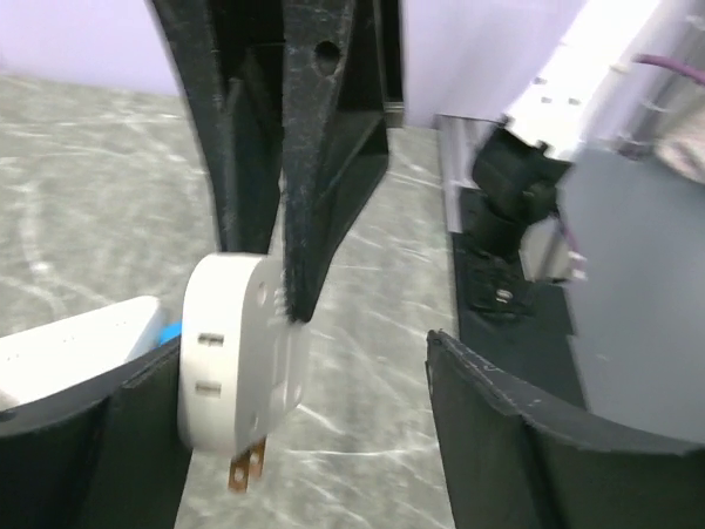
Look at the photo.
### When the white plug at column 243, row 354 is moved over to the white power strip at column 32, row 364, does it end up farther from the camera or closer to it?
Farther.

### To put the white plug where the white power strip is, should it go right or left in the photo?
Left.

